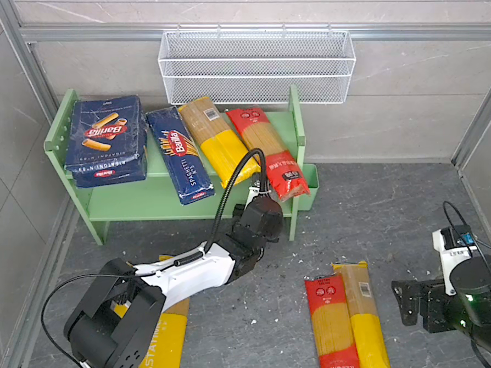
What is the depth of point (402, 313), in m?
0.581
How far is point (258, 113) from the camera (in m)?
0.921
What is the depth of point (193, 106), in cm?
92.2
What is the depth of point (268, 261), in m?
1.010
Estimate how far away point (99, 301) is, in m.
0.502
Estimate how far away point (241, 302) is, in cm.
94.0
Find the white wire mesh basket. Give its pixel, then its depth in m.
(190, 74), 0.952 m
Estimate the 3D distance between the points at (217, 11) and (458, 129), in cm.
77.4
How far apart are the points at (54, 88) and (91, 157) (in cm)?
41.9
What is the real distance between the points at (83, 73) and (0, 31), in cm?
19.2
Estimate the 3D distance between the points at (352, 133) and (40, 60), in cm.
86.5
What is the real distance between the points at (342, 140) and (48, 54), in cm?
82.7
